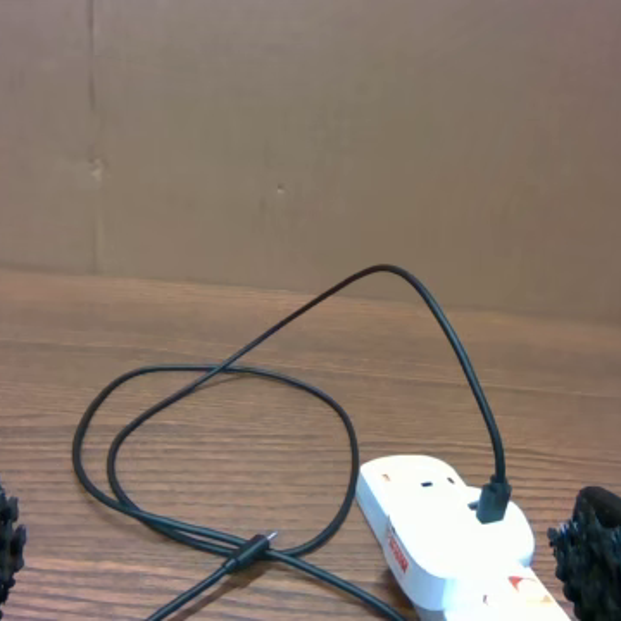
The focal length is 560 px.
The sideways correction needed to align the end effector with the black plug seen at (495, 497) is 4 in right.
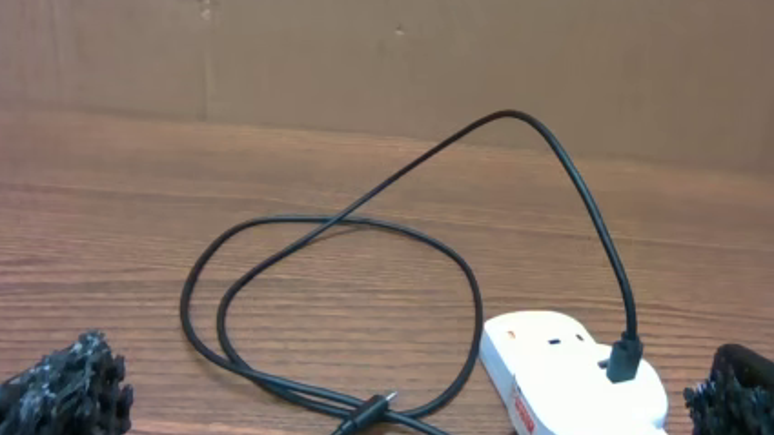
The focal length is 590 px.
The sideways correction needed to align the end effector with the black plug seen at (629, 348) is 4 in right.
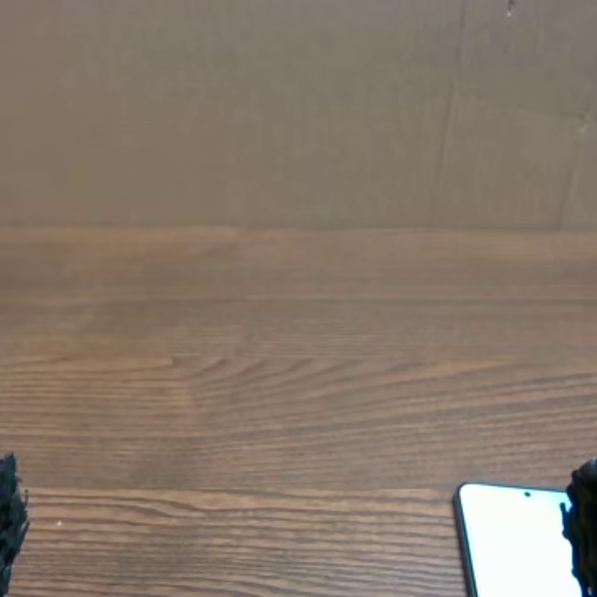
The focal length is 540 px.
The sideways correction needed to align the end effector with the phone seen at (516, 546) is 5 in right.
